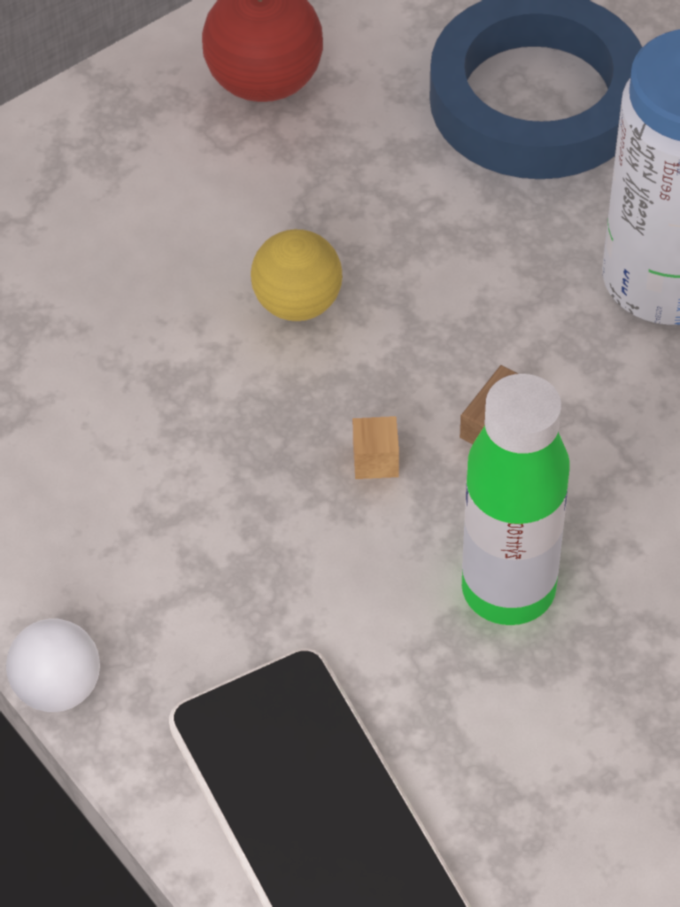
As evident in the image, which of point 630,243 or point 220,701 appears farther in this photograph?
point 630,243

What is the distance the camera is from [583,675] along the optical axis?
102.6 centimetres

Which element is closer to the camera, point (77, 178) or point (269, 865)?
point (269, 865)

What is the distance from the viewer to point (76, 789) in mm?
1006

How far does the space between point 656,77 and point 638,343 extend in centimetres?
14.7

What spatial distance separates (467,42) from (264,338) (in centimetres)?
20.2

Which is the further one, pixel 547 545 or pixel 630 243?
pixel 630 243

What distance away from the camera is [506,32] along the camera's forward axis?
4.047ft

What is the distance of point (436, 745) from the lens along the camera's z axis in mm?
1008

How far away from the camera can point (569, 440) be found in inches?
43.26

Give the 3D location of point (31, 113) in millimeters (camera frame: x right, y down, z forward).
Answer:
(-160, -176, 1224)

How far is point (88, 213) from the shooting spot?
118.4 centimetres

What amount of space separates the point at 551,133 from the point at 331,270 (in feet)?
0.477

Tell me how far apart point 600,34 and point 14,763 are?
105.7cm

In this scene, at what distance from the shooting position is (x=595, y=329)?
3.729 feet

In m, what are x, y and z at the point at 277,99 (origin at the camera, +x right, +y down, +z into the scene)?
(-0.032, -0.181, 1.211)

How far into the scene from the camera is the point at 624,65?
3.951 feet
